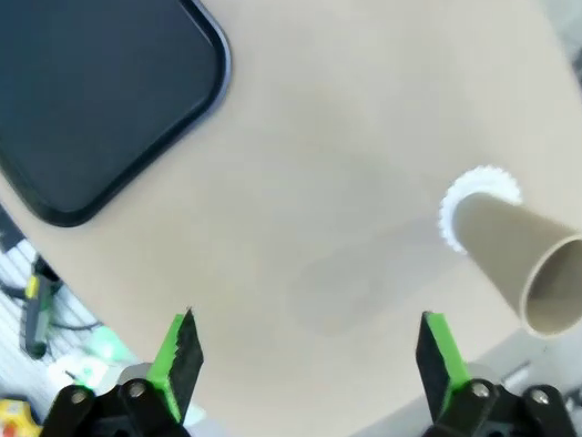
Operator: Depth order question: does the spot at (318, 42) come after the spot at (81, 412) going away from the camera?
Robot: Yep
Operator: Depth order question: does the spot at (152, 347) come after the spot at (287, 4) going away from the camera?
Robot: Yep
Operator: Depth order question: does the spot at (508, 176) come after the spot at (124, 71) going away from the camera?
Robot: Yep
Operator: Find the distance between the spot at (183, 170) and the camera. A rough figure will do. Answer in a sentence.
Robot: From the lens, the spot at (183, 170) is about 37 cm away.
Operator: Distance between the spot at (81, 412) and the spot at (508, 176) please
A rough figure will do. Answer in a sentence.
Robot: The 3D distance between the spot at (81, 412) and the spot at (508, 176) comes to 43 cm.
